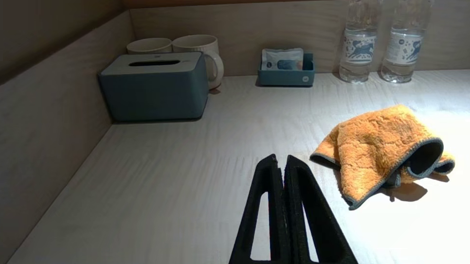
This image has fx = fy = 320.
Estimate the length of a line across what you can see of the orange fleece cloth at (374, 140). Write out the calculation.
Actual size ≈ 10.1 cm
Edges: (364, 113), (392, 186)
Size in pixels = sqrt((392 - 364)^2 + (186 - 113)^2) = 78 px
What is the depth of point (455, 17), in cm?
63.9
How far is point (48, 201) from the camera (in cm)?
40.1
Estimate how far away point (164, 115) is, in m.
0.556
